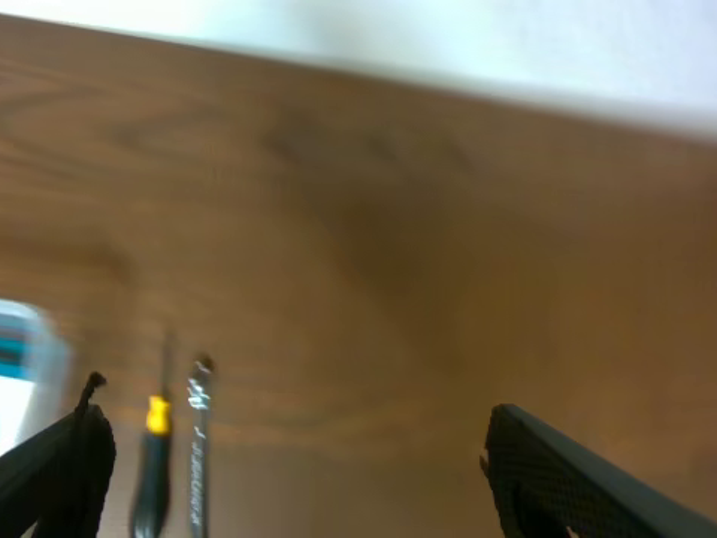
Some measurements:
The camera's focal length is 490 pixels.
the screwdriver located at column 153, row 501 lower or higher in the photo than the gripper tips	Lower.
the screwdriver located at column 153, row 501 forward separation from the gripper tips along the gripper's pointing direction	16.8 cm.
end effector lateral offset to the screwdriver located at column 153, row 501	Left 10.2 cm.
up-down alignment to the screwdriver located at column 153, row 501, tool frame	Down 22.0 cm.
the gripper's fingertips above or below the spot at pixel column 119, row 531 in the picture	Above.
